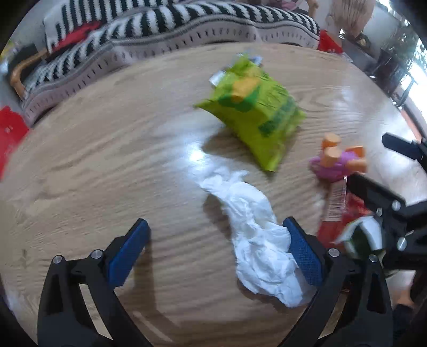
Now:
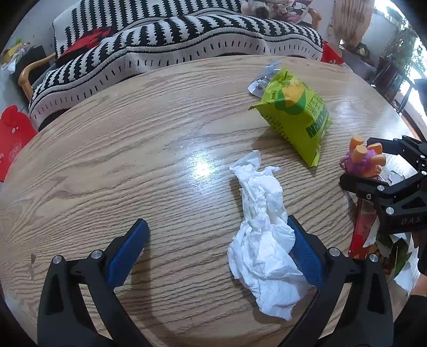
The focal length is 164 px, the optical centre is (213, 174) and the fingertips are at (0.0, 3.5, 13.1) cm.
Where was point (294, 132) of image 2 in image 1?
[246, 131]
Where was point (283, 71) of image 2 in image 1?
[242, 61]
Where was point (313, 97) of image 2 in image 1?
[274, 89]
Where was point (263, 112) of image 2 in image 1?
[211, 111]
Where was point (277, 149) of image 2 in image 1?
[232, 149]
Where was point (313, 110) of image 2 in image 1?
[270, 105]
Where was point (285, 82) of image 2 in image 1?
[242, 73]
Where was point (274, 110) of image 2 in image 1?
[220, 107]
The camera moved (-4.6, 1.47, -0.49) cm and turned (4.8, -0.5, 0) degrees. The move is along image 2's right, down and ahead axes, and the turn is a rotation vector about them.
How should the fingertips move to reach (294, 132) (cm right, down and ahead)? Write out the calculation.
Match in image 1: (246, 131)
Lens distortion: too large to triangulate
Depth by eye ≈ 13.3 cm
Right of the camera ≈ 7.3 cm
Down from the camera ≈ -3.8 cm
From the fingertips = (right, down, depth) - fingertips = (7.3, -3.8, 13.3) - (0.0, 3.5, 13.1) = (7.3, -7.3, 0.2) cm
Would closing now pinch that exact spot? no
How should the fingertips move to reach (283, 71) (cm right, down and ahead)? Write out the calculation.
Match in image 1: (242, 61)
Lens distortion: too large to triangulate
Depth by eye ≈ 13.9 cm
Right of the camera ≈ 7.4 cm
Down from the camera ≈ -10.9 cm
From the fingertips = (right, down, depth) - fingertips = (7.4, -10.9, 13.9) - (0.0, 3.5, 13.1) = (7.4, -14.4, 0.8) cm
Would closing now pinch that exact spot? no
